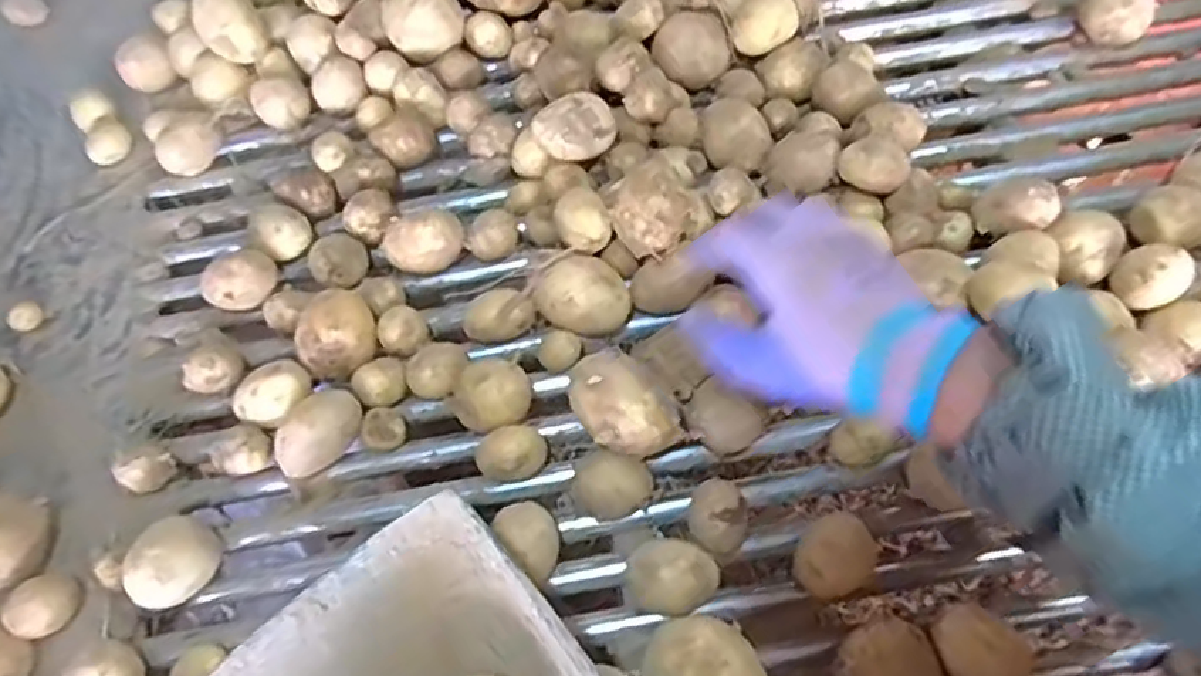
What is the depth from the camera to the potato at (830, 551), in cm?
45.8
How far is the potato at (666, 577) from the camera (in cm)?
45.4
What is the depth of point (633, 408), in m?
0.459
